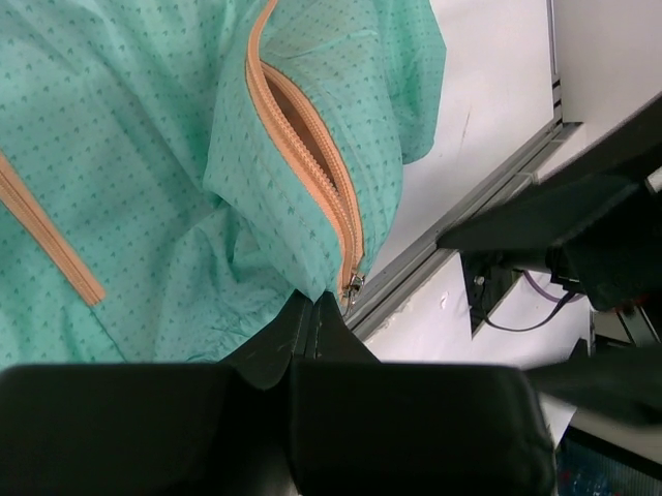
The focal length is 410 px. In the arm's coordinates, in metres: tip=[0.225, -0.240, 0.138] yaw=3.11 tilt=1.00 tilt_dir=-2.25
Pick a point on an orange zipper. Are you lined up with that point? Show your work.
Orange zipper: pixel (17, 196)
Where the gripper would land, going straight down: (194, 260)
Error right in the image ≈ -0.075 m
Error up in the image ≈ 0.036 m
Image right, in the arm's axes = (cos(yaw), sin(yaw)) = (cos(3.11), sin(3.11)) = (-1.000, 0.032)
Image up, in the arm's axes = (-sin(yaw), cos(yaw)) = (-0.032, -1.000)
Move = error right · image right + error up · image up = -0.075 · (-1.000, 0.032) + 0.036 · (-0.032, -1.000) = (0.074, -0.038) m
New position = tip + move = (0.225, -0.240) + (0.074, -0.038) = (0.299, -0.278) m
Distance to move = √(0.074² + (-0.038)²) = 0.083 m
Lined up (within 0.02 m)? 0.083 ≥ 0.02, so no
